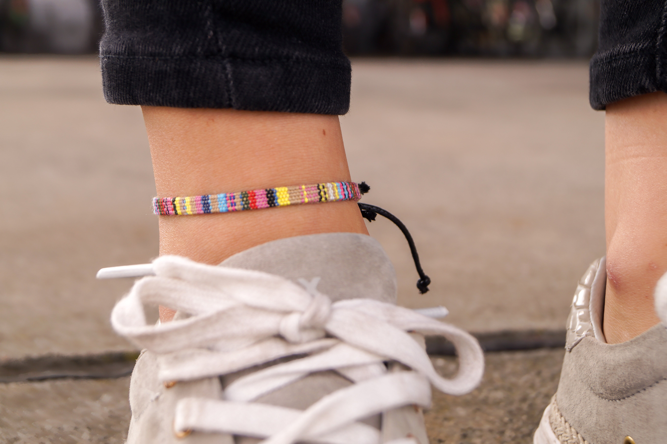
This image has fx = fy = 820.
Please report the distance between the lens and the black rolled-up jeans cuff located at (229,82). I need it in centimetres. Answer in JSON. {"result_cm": 27}
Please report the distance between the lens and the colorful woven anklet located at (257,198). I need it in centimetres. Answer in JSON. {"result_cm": 28}
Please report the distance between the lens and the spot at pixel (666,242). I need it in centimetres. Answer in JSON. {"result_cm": 29}
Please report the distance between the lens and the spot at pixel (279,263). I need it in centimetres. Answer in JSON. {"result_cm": 27}
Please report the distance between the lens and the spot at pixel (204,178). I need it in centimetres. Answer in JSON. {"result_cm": 28}
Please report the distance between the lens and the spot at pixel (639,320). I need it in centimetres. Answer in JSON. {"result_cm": 29}
